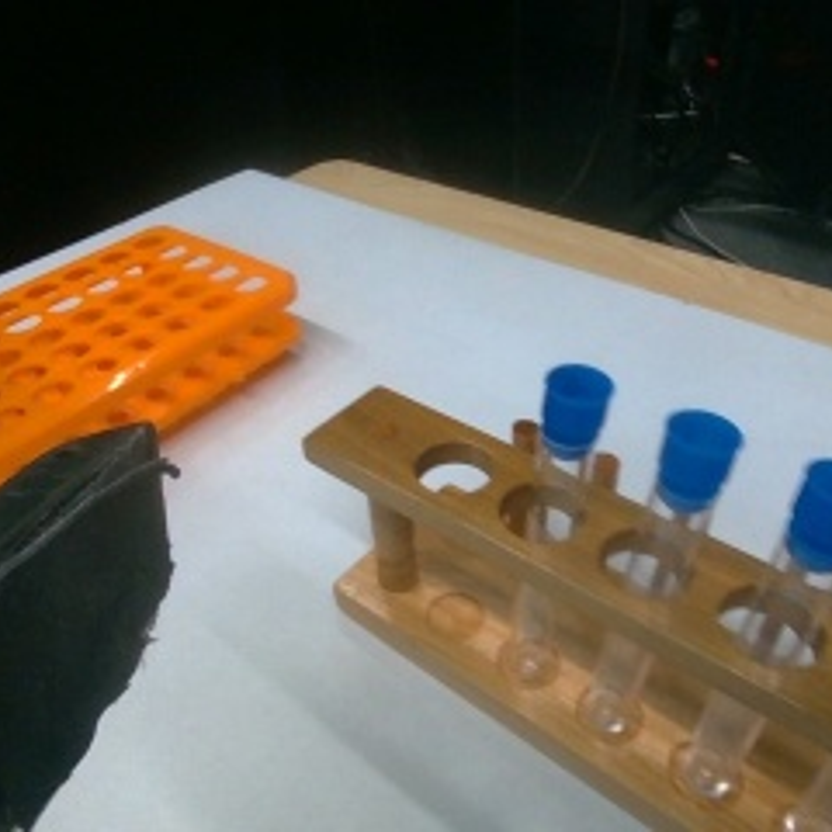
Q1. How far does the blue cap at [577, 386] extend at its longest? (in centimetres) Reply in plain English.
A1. 2.2cm end to end.

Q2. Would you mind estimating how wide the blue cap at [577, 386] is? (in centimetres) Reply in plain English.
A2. Close to 1.4cm.

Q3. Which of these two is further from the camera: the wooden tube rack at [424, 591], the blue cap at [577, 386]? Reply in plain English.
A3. The wooden tube rack is further away.

